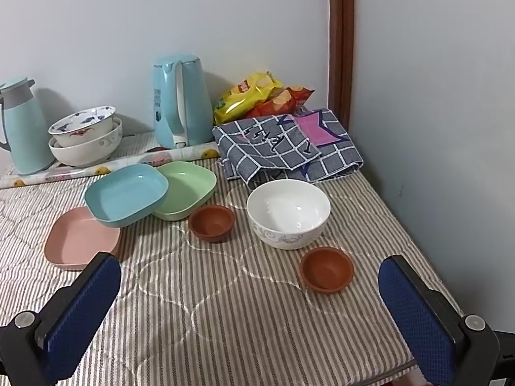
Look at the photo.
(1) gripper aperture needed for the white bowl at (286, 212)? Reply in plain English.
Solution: I'd say 0.120 metres.
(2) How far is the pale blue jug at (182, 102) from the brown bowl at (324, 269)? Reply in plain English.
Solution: 0.446 metres or so.
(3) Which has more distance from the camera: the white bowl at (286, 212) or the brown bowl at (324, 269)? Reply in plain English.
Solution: I think the white bowl.
